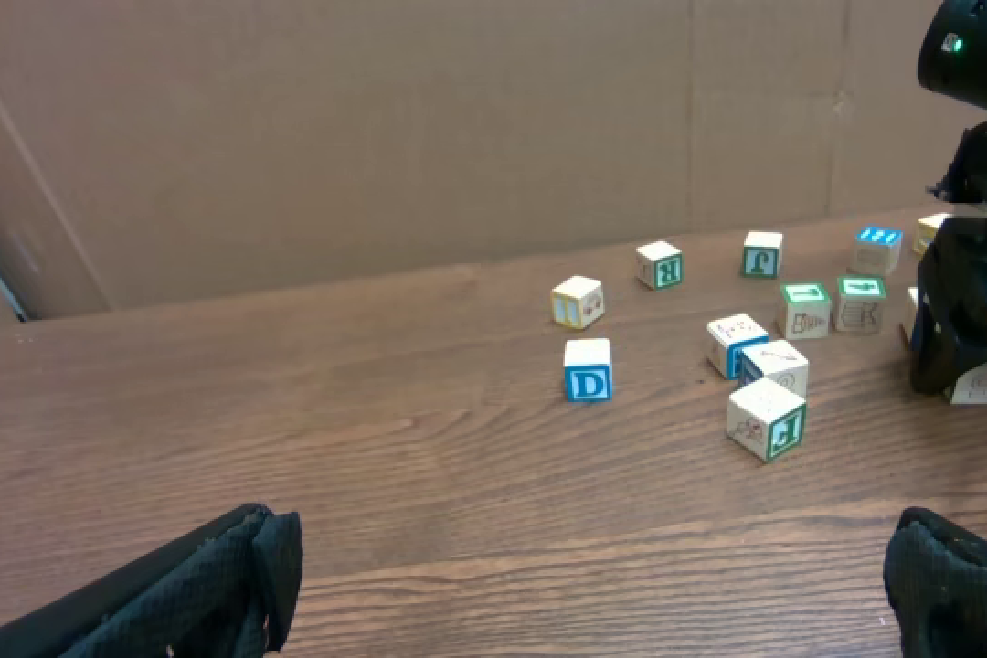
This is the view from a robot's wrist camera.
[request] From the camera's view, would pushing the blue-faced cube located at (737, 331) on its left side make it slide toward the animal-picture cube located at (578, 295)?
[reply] No
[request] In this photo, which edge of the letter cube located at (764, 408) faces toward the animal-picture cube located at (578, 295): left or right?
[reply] Left
